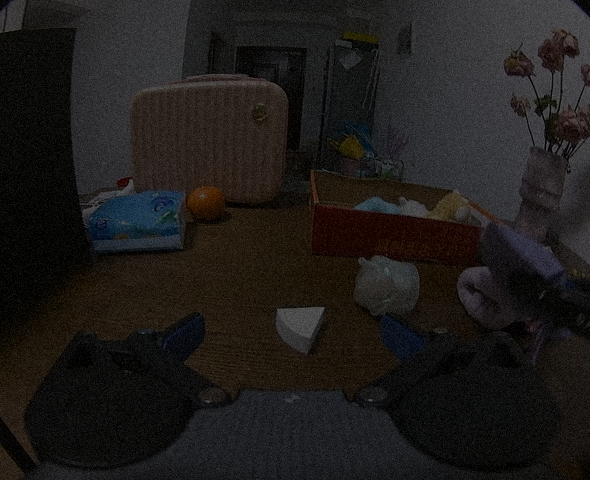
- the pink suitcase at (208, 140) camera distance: 17 in
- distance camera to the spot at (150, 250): 13 in
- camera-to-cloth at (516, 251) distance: 6 in
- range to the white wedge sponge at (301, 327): 9 in
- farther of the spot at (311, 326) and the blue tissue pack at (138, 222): the blue tissue pack at (138, 222)
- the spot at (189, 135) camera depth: 17 in
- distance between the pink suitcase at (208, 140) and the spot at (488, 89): 50 in
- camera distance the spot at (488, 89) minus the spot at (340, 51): -59 in
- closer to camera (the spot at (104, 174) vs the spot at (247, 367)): the spot at (247, 367)
